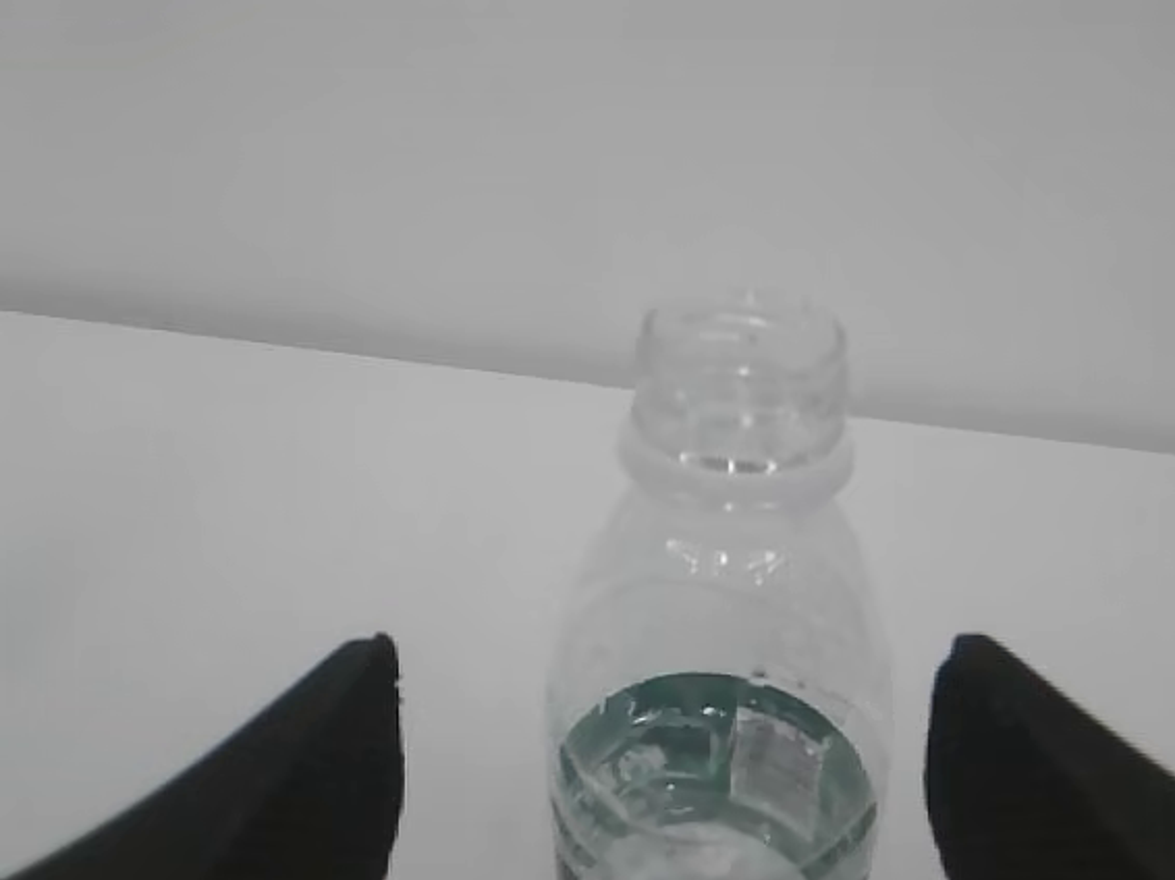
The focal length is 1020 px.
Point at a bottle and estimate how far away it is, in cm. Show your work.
Position in the image: (762, 663)
Edges: (559, 645), (881, 645)
Span in the image = 881 - 559 = 322 px
Real span ≈ 10.4 cm
Distance = focal length × real span / span in the image = 1020 × 10.4 / 322 = 32.9 cm
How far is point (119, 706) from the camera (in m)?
0.305
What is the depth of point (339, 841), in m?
0.096
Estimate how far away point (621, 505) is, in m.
0.390
